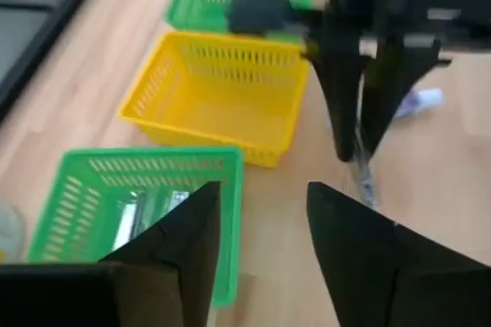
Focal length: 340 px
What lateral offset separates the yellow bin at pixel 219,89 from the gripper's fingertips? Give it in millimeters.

left: 29 mm

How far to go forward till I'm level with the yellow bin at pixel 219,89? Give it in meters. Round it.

0.27 m

